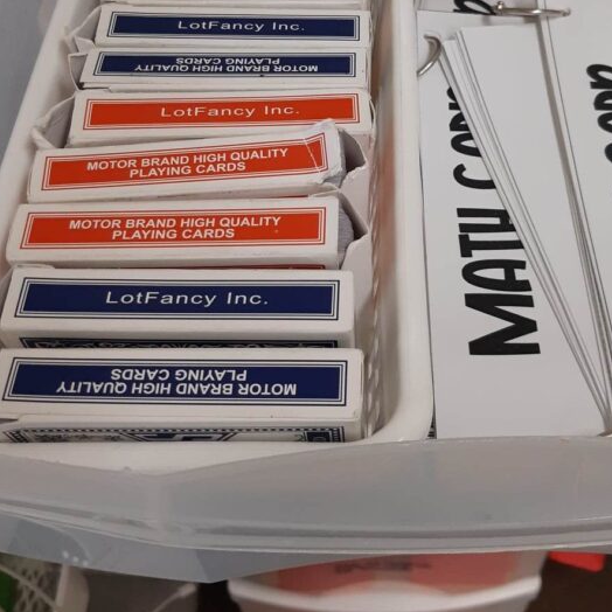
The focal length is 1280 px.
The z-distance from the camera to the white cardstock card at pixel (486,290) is 331 mm.
